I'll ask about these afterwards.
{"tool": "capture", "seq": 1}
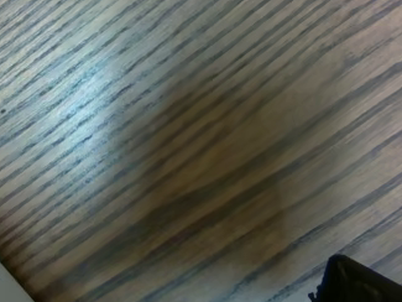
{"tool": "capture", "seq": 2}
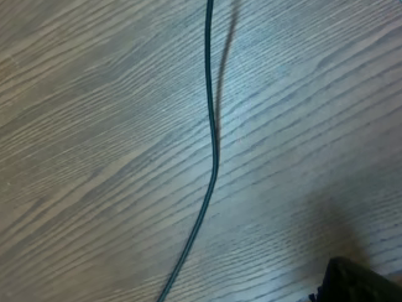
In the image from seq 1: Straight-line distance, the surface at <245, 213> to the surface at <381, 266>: 41 millimetres.
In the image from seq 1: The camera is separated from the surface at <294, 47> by 118 millimetres.
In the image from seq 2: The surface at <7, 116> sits 411 millimetres from the camera.
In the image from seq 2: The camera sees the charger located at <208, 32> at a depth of 365 millimetres.
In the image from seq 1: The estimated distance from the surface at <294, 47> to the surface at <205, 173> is 44 millimetres.
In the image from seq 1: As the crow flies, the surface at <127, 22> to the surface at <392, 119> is 79 millimetres.
